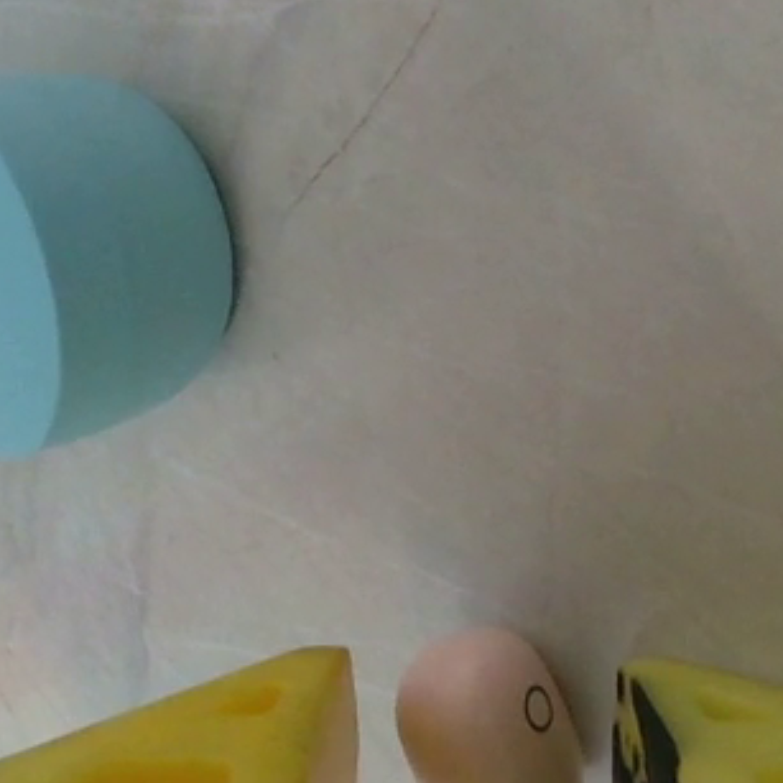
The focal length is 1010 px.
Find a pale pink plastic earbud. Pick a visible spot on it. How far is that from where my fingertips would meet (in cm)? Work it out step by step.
Where the fingertips would meet: pixel (488, 700), depth ~ 9.3 cm
Pale pink plastic earbud: pixel (488, 733), depth ~ 9.0 cm
Forward = object depth - fingertip depth = 9.0 - 9.3 = -0.3 cm
Right of the fingertips ~ 0.0 cm
Down from the fingertips ~ 0.2 cm
Total distance = sqrt(forward**2 + right**2 + down**2) = sqrt((-0.3)**2 + 0.0**2 + 0.2**2) = 0.4 cm
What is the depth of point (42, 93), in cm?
9.9
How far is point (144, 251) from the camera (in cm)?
9.7
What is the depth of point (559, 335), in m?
0.085
